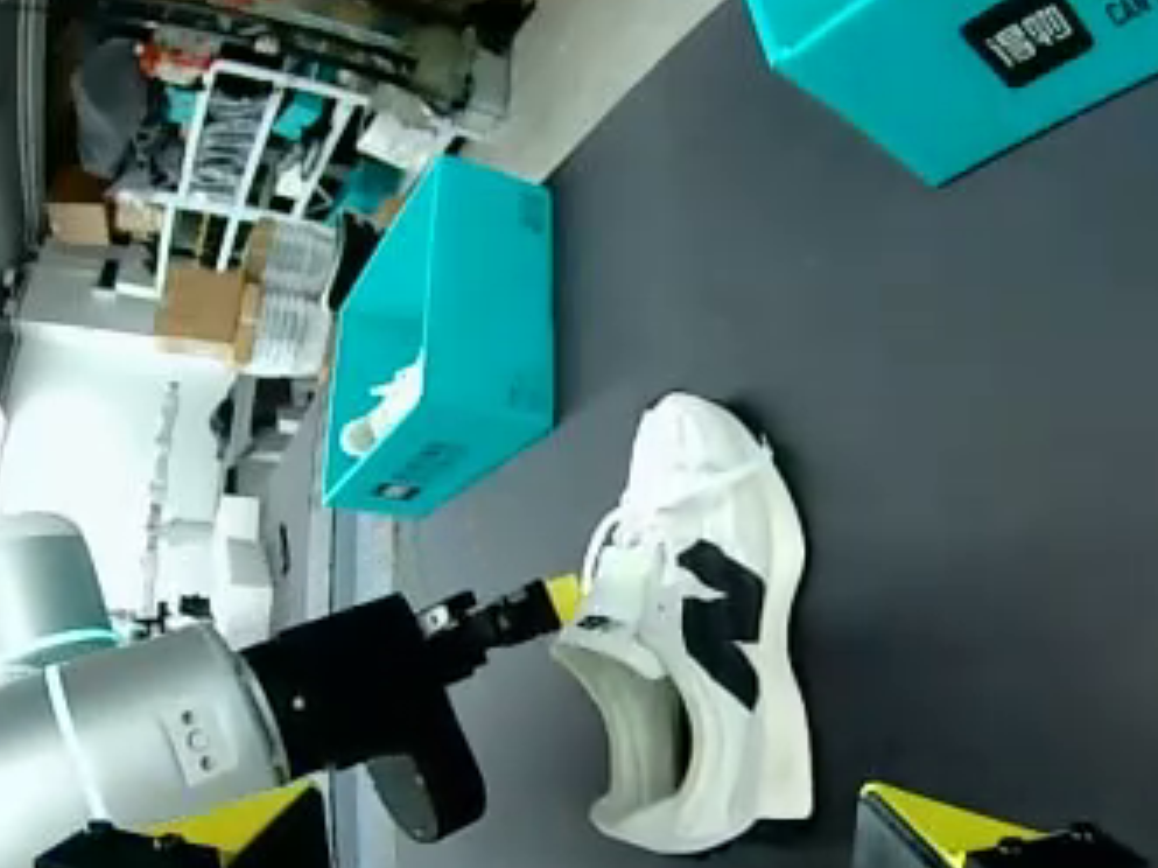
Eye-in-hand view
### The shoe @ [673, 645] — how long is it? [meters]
0.283m

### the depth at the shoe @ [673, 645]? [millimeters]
395mm

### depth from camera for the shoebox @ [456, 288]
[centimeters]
66.6cm

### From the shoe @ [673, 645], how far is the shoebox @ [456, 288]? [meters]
0.435m

